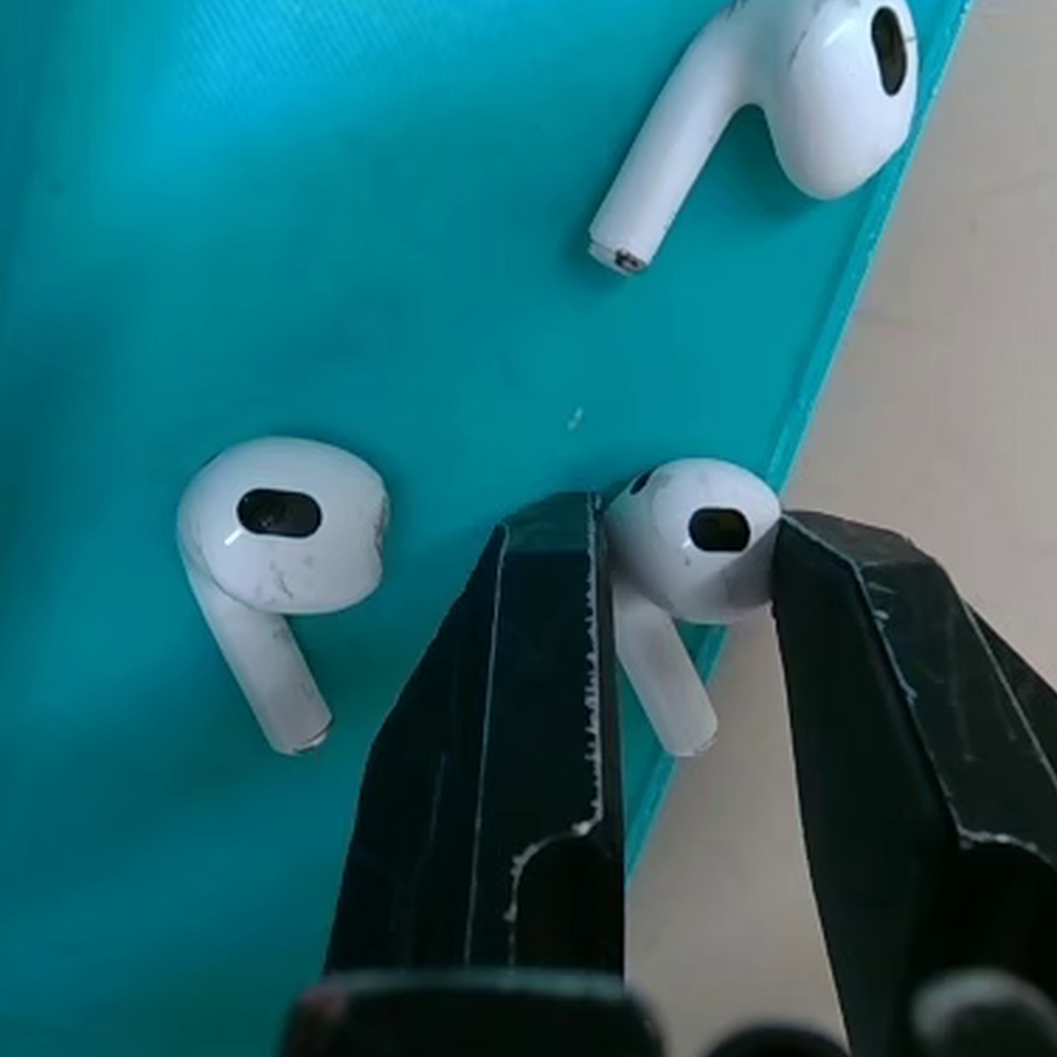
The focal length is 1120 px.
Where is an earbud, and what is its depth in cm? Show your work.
Pixel: (282, 515)
Edges: (234, 676), (313, 441)
Apparent size = √((313 − 234)² + (676 − 441)²) = 248 px
Actual size ≈ 2.2 cm
Distance from the camera = focal length × actual size / apparent size = 1120 × 2.2 / 248 = 9.9 cm
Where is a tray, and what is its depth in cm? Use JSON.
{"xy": [220, 122], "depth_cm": 9.2}
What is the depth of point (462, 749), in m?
0.065
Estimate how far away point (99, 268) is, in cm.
9.4
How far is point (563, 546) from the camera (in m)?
0.089
